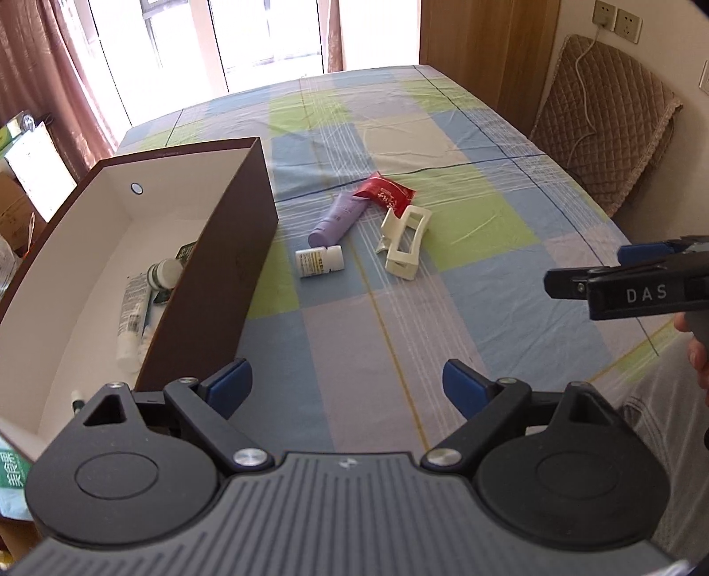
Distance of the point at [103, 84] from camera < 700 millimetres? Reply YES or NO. NO
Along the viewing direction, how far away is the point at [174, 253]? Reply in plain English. Estimated at 373 millimetres.
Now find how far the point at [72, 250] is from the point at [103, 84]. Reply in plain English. Somewhere around 1581 millimetres.
